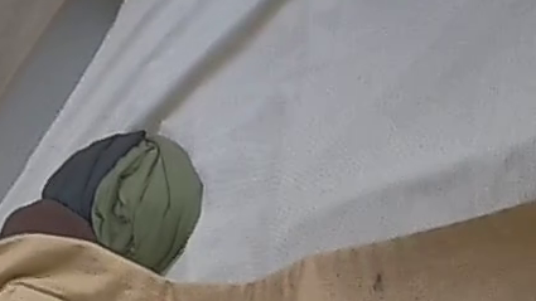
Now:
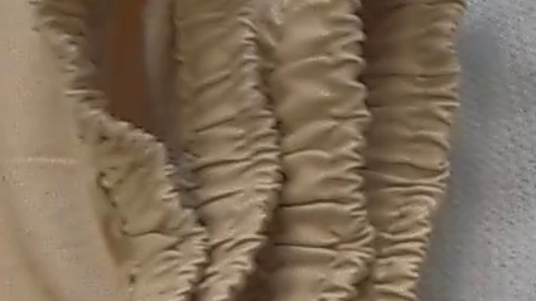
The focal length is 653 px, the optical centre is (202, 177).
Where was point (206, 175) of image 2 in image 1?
out of view
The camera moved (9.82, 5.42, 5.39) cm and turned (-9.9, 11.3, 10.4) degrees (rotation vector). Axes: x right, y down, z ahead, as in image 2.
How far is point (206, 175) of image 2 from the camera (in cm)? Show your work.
In image 1: out of view, so can't triangulate
Depth ≈ 11.7 cm
